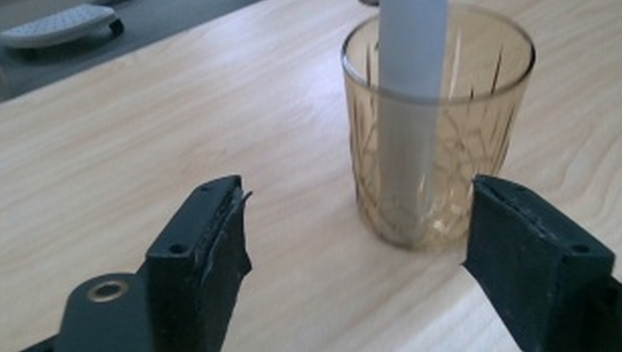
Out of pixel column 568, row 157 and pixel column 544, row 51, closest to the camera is pixel column 568, row 157.
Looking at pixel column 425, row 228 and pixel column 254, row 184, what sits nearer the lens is pixel column 425, row 228.
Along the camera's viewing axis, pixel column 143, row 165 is 30.0 centimetres out.
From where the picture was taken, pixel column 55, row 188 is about 29.2 centimetres away.
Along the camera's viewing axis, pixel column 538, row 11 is 39.3 centimetres out.
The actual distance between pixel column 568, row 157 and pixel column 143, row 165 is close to 27.4 centimetres.
